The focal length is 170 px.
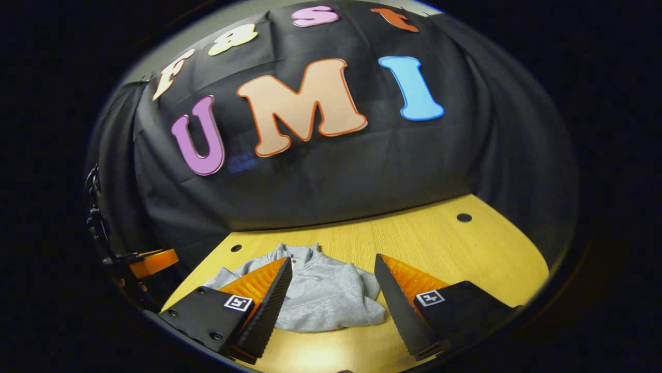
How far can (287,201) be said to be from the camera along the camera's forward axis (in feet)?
1.726

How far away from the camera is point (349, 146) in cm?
45.6

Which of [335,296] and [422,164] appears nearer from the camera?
[335,296]

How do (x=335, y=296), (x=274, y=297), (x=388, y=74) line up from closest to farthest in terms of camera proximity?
(x=274, y=297), (x=335, y=296), (x=388, y=74)

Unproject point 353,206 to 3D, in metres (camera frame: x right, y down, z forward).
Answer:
(0.070, 0.057, 0.524)

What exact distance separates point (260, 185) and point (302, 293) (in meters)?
0.382

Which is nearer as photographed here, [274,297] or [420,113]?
[274,297]

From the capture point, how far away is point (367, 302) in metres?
0.257

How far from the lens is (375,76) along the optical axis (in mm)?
379

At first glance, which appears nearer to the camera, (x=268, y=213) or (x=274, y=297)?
(x=274, y=297)

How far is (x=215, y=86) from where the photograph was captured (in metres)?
0.338

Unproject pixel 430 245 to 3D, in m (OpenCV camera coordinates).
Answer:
(0.278, 0.174, 0.386)

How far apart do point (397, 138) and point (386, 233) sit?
1.107 feet

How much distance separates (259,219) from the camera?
0.566 m

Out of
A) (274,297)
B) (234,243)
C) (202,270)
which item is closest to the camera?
(274,297)

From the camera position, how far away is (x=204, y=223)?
57.4cm

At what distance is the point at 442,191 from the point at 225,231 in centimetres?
91.9

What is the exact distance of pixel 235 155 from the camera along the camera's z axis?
0.451 meters

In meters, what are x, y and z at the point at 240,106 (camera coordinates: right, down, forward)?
(-0.278, -0.289, 0.388)

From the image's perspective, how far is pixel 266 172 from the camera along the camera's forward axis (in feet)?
1.587

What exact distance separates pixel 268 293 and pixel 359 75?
0.567 metres

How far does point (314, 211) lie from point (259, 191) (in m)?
0.197

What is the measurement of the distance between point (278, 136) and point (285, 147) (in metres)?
0.043
